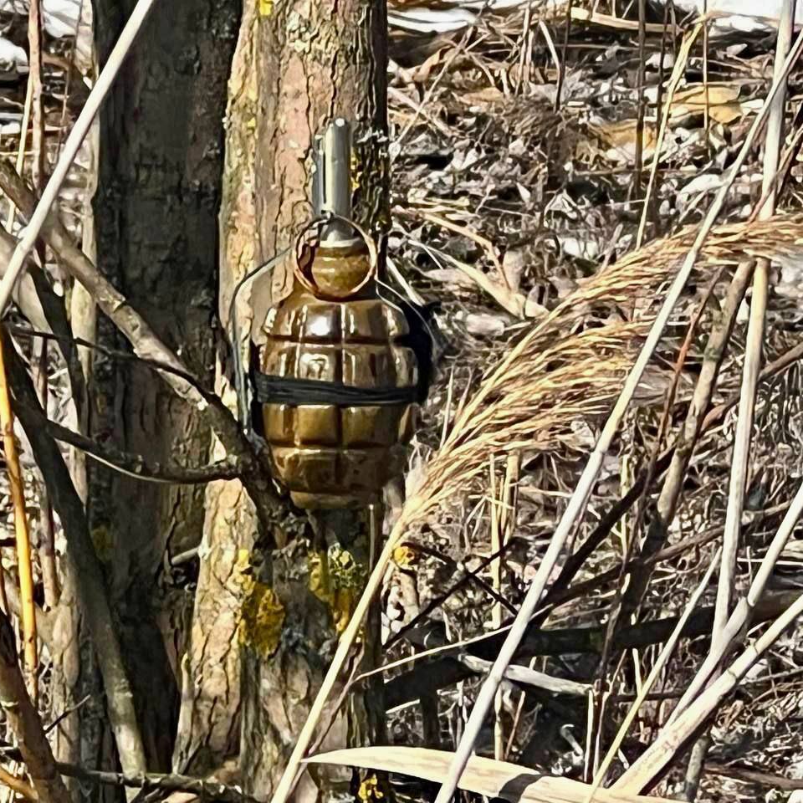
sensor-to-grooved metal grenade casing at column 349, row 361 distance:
0.747 m
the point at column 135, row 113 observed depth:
0.930 m
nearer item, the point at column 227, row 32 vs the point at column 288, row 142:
The point at column 288, row 142
